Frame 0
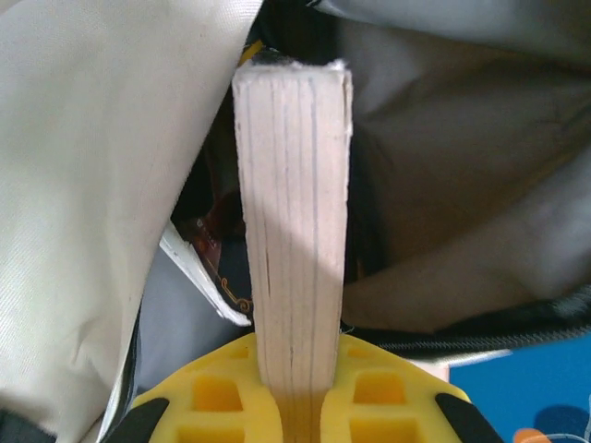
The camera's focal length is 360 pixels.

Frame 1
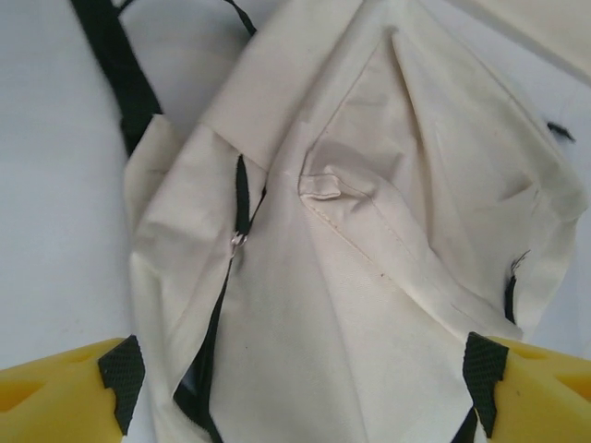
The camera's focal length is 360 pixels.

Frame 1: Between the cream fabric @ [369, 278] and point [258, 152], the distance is 113 millimetres.
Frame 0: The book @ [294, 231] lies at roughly 57 millimetres from the camera.
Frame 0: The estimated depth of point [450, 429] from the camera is 54 millimetres.
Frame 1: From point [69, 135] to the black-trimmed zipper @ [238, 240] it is 122 millimetres.
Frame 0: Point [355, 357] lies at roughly 78 millimetres from the camera.
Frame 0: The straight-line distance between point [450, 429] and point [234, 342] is 49 millimetres.
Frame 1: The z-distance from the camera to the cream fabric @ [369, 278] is 249 millimetres.
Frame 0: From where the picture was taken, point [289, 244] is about 58 millimetres away.
